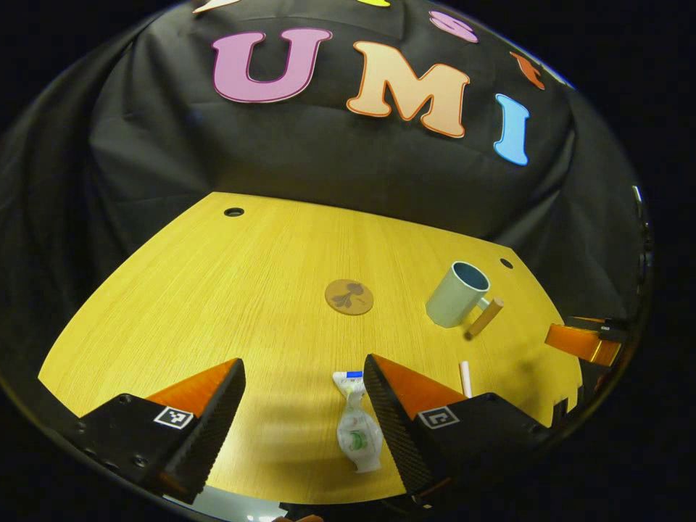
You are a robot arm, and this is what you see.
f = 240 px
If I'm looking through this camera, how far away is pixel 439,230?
73.4 cm
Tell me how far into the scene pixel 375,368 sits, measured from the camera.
12.8 cm
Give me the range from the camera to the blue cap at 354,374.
24.2 cm
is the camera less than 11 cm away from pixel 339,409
No
